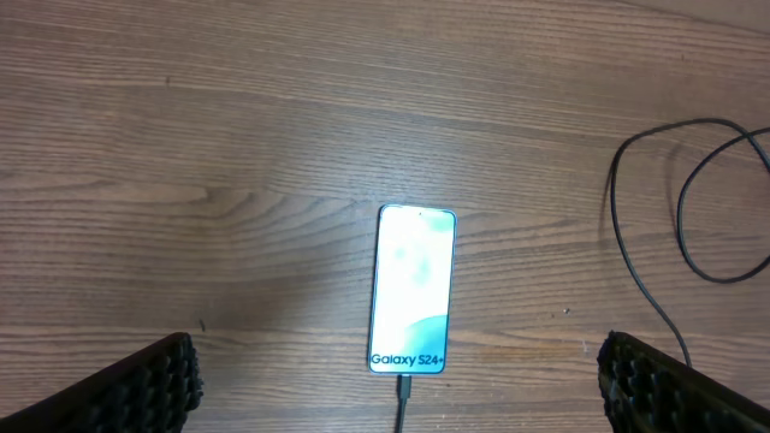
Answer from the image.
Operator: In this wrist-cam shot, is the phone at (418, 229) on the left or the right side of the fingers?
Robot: Measured against the claw, the phone lies right.
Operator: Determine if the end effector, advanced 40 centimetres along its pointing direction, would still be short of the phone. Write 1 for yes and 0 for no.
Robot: 0
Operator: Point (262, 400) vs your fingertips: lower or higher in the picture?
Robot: In the picture, point (262, 400) appears lower than the fingertips.
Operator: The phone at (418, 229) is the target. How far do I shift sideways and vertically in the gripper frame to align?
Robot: Go 3.1 centimetres to the right and 10.2 centimetres down.
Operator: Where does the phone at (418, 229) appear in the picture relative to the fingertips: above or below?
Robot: In the picture, the phone at (418, 229) is above the fingertips.
